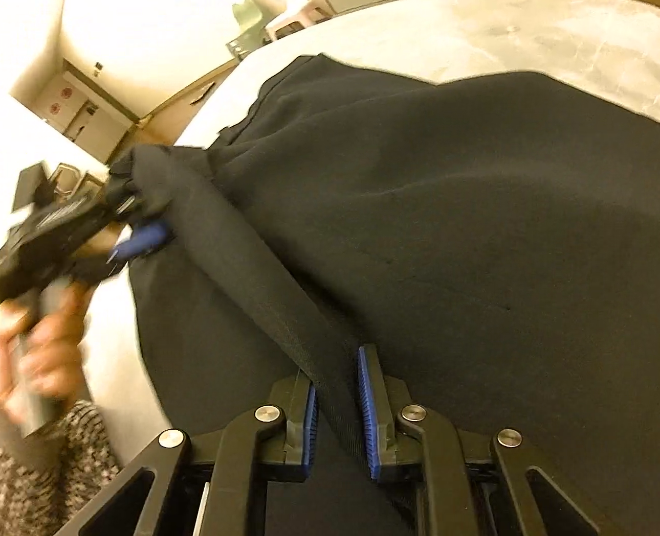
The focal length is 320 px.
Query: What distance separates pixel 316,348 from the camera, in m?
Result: 0.122 m
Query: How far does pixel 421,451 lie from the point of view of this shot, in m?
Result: 0.067 m
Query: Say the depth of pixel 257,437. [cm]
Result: 7.1 cm
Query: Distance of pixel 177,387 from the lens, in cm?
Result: 19.5 cm
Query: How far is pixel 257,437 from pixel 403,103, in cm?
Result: 20.4 cm
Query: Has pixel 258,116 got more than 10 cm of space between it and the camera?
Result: yes
